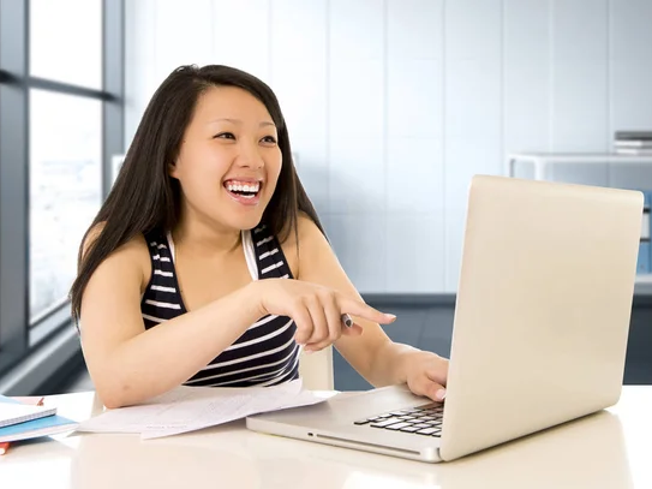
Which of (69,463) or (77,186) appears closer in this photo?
(69,463)

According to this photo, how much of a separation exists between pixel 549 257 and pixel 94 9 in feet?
14.8

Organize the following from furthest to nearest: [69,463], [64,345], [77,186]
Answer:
[77,186] → [64,345] → [69,463]

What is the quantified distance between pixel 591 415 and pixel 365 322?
0.42 metres

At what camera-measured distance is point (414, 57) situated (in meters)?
5.51

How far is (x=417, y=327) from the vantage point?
4930 mm

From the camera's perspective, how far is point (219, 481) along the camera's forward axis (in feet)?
3.16

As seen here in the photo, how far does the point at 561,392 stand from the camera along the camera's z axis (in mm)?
1137

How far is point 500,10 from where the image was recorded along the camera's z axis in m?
5.46

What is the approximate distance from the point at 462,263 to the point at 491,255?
1.4 inches

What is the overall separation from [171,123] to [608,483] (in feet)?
2.76

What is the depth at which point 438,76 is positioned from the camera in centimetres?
550

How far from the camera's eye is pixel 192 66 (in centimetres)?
163

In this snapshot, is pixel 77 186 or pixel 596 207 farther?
pixel 77 186

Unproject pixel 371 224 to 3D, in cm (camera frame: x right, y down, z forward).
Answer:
(24, -11, 558)

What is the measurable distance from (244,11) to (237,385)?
13.8ft

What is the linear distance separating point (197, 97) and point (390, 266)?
410 cm

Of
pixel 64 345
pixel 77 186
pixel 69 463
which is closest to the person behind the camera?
pixel 69 463

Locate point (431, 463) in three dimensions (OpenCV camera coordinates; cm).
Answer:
(10, 21, 101)

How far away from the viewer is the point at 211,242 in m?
1.60

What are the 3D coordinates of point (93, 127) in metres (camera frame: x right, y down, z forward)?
(-1.14, -0.57, 5.18)

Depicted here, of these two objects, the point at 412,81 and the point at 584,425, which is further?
the point at 412,81

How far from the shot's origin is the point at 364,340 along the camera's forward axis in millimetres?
1532
